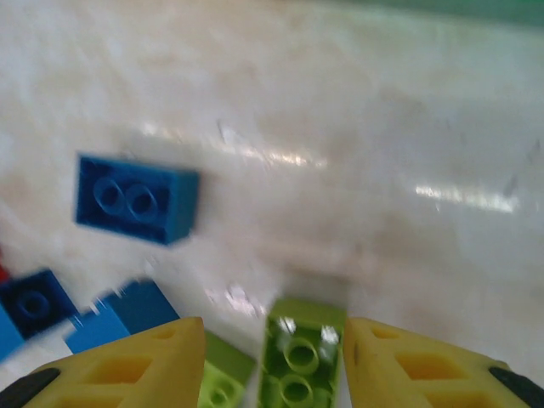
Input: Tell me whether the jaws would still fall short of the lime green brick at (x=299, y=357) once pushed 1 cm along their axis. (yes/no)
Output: Yes.
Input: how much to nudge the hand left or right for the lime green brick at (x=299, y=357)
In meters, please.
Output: right by 0.01
